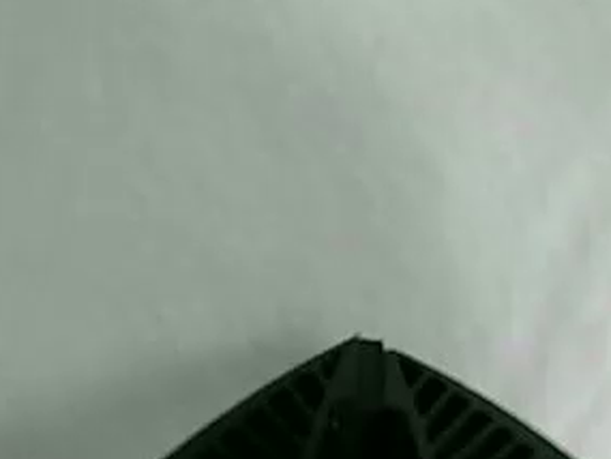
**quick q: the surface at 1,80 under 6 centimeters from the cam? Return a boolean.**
false

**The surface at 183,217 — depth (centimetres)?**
14.0 centimeters

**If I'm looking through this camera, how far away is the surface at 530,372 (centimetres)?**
13.0 centimeters

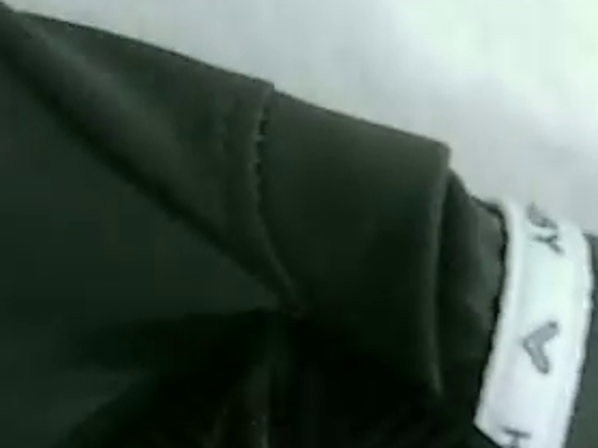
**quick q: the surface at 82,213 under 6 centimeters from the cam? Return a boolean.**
false

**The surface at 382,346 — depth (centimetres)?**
12.0 centimeters

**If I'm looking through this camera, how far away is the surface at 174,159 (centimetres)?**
11.9 centimeters

